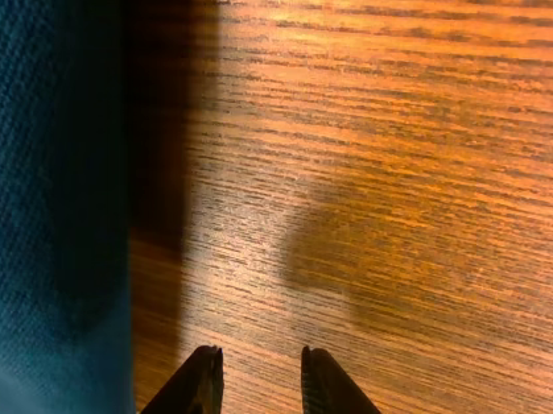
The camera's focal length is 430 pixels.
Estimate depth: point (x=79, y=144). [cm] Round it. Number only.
9
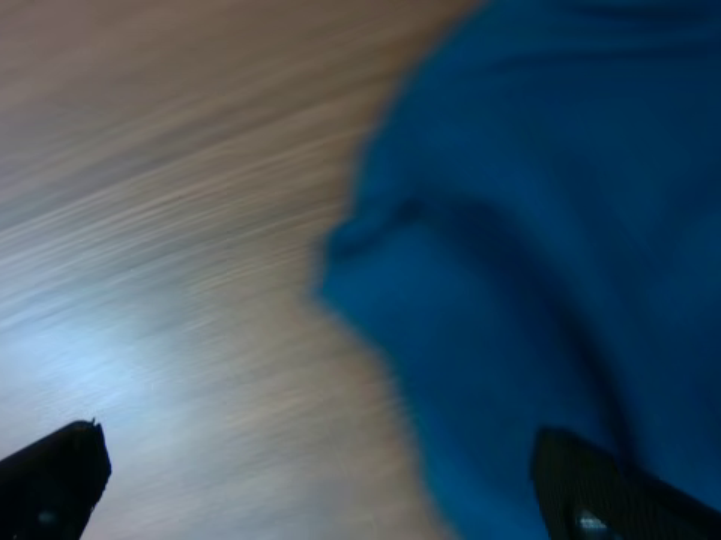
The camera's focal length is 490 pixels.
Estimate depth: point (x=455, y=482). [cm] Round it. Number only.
18
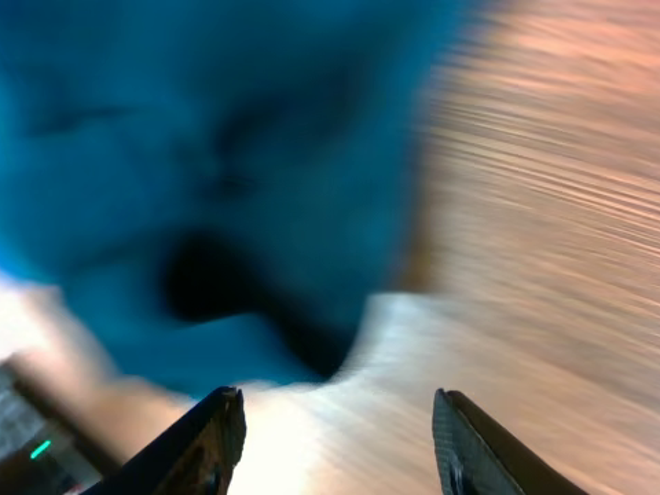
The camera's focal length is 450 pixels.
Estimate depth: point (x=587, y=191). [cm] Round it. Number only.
12
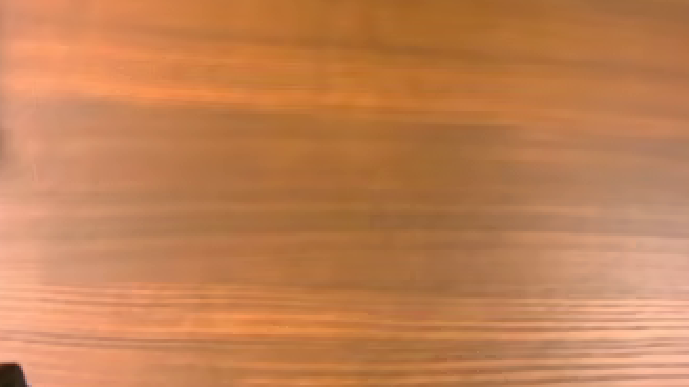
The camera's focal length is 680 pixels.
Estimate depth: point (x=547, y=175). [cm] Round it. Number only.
50
